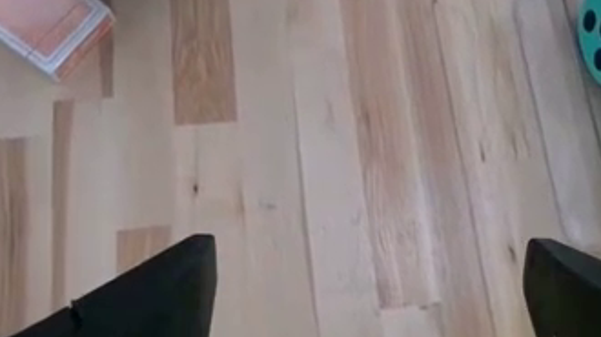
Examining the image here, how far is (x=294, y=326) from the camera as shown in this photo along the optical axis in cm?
40.7

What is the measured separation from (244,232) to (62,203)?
5.11 inches

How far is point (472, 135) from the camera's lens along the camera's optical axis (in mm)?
451

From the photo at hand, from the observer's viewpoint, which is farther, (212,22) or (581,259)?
(212,22)

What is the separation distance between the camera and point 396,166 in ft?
1.447

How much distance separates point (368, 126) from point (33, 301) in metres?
0.265

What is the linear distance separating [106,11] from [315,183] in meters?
0.203

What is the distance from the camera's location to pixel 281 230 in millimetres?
424

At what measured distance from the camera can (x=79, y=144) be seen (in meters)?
0.433

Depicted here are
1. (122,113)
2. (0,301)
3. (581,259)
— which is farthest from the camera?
(122,113)

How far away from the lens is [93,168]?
429mm

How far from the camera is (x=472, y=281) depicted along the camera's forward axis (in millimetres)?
421

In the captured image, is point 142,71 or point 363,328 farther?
point 142,71

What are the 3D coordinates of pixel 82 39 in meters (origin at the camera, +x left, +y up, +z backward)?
(0.161, 0.096, -0.441)

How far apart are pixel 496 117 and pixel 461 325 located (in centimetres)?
16.0

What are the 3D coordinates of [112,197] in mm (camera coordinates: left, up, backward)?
(133, -21, -424)

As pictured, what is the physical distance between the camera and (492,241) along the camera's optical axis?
1.409 ft

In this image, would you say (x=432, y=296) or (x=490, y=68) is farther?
(x=490, y=68)

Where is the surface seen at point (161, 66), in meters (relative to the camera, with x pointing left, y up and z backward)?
(0.106, 0.078, -0.453)

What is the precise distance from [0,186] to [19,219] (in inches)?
1.10

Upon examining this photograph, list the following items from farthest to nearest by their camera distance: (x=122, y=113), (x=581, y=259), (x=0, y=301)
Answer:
1. (x=122, y=113)
2. (x=0, y=301)
3. (x=581, y=259)

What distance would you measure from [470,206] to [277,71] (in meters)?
0.178

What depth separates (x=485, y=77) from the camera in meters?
0.464
